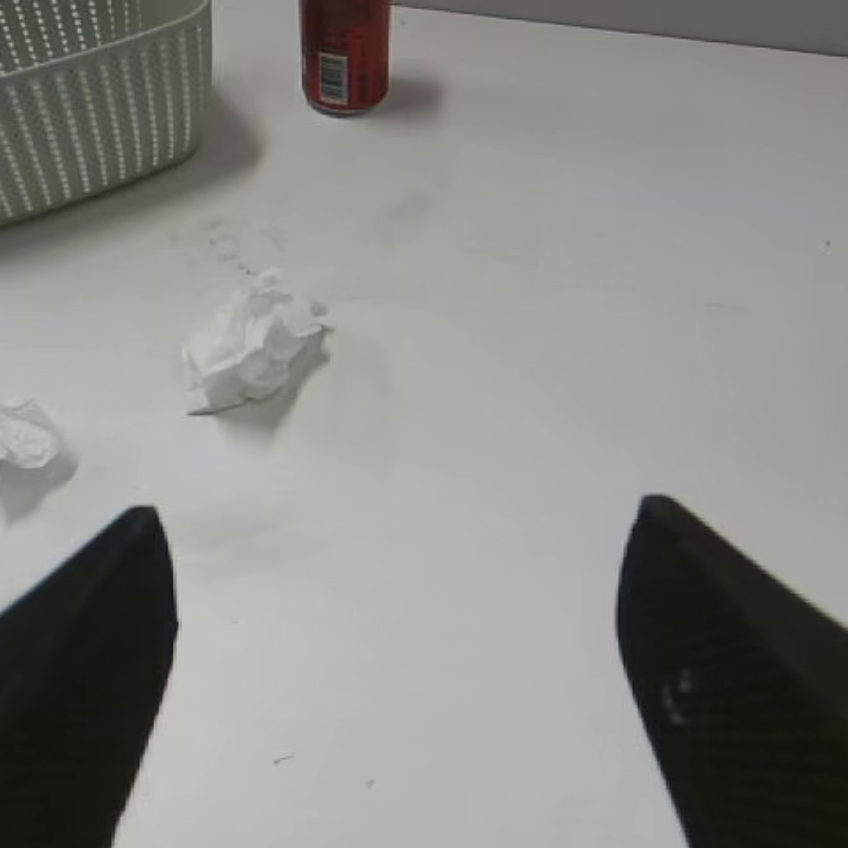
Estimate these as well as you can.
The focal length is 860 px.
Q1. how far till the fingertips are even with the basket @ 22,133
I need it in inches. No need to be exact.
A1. 13

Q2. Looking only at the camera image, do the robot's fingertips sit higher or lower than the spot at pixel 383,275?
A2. lower

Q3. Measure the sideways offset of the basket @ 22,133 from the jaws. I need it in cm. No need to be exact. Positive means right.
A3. -18

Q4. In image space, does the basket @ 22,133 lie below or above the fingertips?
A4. above

